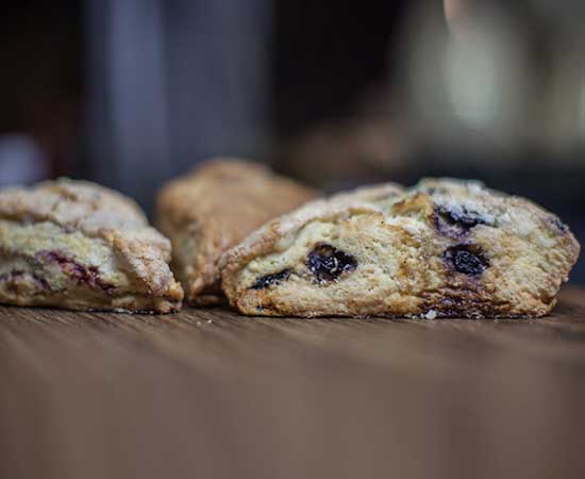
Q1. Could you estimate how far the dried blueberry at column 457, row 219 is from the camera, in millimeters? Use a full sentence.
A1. From the viewpoint of this photo, the dried blueberry at column 457, row 219 is 288 millimeters away.

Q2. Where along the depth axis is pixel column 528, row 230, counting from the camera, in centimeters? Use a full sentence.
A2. The camera is separated from pixel column 528, row 230 by 28.7 centimeters.

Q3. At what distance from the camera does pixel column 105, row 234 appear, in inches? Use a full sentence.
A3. The estimated depth of pixel column 105, row 234 from the camera is 11.5 inches.

